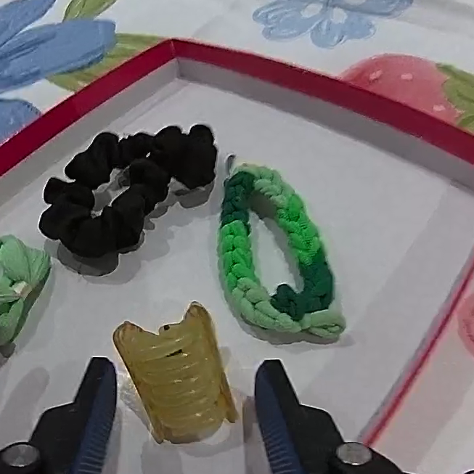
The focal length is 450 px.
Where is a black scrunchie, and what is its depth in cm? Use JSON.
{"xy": [173, 154], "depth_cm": 19.2}
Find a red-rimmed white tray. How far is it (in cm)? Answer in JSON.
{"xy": [407, 194], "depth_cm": 17.7}
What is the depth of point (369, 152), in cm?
19.6
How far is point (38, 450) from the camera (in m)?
0.078
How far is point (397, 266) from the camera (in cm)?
15.8
